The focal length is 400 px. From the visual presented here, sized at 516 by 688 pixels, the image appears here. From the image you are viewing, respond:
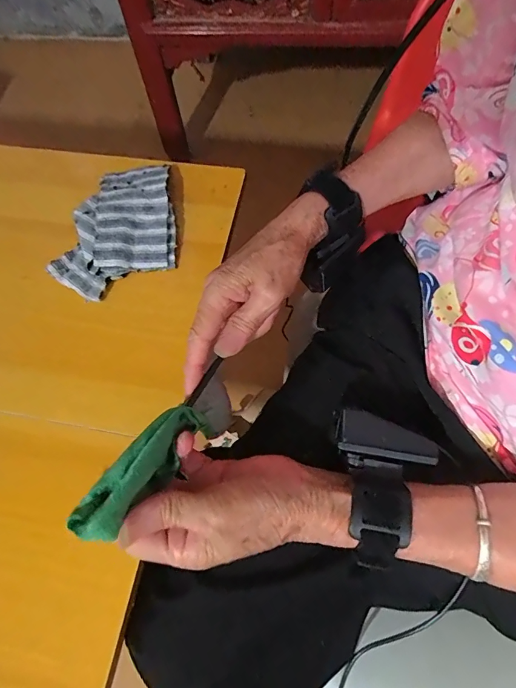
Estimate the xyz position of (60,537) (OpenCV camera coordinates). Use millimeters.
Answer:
(-145, 142, 290)

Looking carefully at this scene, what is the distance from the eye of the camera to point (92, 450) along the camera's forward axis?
1.037 ft

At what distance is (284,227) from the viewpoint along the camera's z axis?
29.0cm

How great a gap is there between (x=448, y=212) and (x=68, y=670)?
45.4 cm

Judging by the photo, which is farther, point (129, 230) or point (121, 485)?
point (129, 230)

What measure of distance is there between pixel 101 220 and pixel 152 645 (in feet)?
1.142

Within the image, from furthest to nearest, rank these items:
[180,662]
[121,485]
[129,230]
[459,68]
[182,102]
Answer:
[182,102] → [129,230] → [459,68] → [180,662] → [121,485]

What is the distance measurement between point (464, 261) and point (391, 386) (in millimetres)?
103

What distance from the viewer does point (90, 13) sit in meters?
1.310

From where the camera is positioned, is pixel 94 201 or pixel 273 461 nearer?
pixel 273 461

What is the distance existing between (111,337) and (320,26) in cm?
82.8

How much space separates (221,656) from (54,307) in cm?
30.9

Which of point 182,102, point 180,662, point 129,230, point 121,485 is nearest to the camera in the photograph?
point 121,485

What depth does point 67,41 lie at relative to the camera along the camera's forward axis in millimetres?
1236

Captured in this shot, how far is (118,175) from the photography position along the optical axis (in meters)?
0.417

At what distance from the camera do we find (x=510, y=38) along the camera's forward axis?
0.247 m

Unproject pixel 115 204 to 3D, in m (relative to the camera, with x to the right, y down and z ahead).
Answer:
(-0.142, -0.139, 0.393)

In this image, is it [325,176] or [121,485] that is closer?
[121,485]

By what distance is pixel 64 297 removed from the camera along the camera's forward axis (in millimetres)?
373

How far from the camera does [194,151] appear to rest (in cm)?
119.6

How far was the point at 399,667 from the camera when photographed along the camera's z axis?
1.057 feet

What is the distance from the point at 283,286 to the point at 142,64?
36.43 inches

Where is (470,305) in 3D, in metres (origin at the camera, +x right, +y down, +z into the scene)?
(0.139, -0.025, 0.259)
